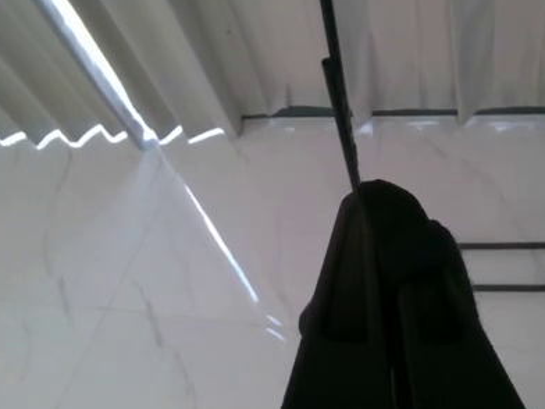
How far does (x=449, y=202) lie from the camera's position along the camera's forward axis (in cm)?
142.2

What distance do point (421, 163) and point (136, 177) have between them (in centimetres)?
110.1

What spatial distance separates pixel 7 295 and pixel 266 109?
1.144m

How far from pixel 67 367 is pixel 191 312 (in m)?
0.395

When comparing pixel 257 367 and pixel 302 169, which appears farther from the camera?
pixel 302 169

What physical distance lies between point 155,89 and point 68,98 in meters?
0.392

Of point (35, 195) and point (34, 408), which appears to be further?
point (35, 195)

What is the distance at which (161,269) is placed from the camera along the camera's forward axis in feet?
5.149

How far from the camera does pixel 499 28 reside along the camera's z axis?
4.469ft

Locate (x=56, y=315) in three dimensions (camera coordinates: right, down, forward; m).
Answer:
(-0.694, 0.362, 1.569)

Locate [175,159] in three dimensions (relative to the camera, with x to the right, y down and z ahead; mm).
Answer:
(-373, -178, 1871)

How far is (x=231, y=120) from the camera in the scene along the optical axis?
5.948ft

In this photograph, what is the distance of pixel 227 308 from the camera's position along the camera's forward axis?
55.42 inches

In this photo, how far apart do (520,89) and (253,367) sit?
128.8cm

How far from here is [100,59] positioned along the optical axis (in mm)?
1675

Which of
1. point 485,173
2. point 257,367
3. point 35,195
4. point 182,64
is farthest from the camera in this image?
point 35,195

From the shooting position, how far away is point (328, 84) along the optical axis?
76.7cm

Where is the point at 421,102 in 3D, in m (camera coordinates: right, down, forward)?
(0.569, -0.389, 1.660)

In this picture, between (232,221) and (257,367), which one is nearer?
(257,367)

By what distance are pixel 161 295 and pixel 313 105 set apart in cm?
92.5

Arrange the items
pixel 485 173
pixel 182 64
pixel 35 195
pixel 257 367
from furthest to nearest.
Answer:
pixel 35 195, pixel 182 64, pixel 485 173, pixel 257 367

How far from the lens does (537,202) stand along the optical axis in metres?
1.327

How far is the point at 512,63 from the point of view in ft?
4.721
